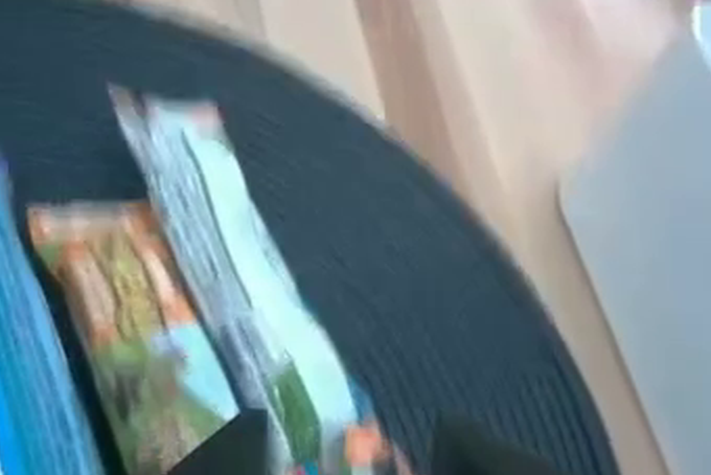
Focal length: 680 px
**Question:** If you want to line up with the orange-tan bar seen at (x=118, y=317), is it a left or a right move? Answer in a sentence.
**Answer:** Aligning the TCP with the orange-tan bar seen at (x=118, y=317) requires a shift to the left.

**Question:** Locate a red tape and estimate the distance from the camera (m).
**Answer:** I'd need a view that shows the red tape, and this one doesn't.

